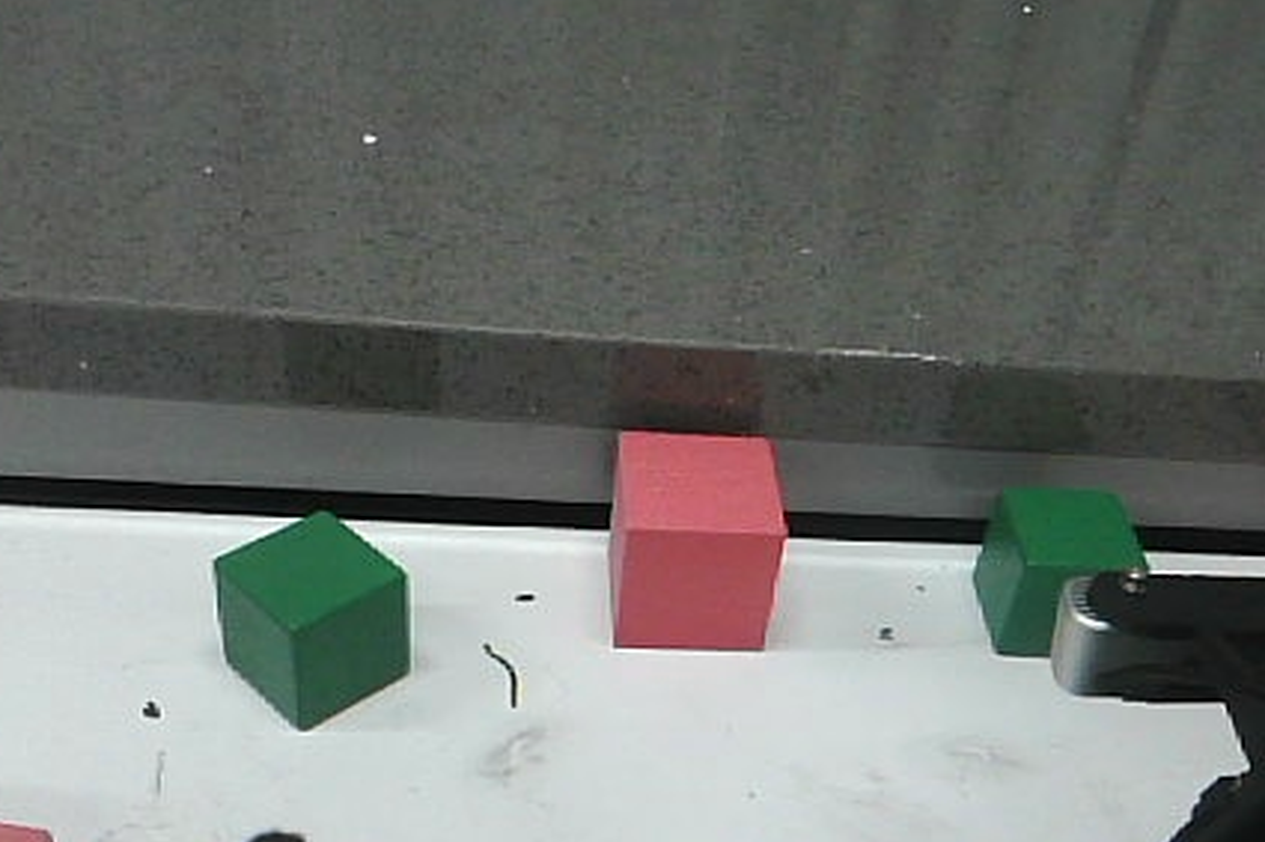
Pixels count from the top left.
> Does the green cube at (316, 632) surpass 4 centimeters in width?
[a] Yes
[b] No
a
